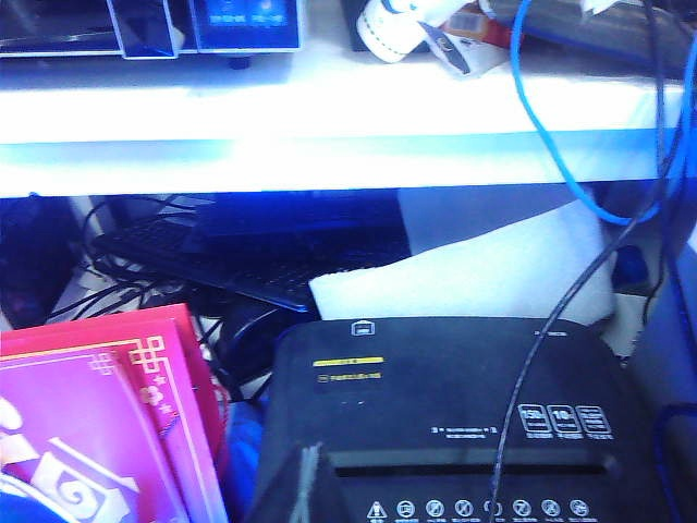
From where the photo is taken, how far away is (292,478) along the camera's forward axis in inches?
3.33

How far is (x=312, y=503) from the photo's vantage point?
79mm

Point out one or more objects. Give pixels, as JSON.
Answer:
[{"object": "black shredder", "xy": [457, 414]}]

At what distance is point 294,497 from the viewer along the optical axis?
80 millimetres
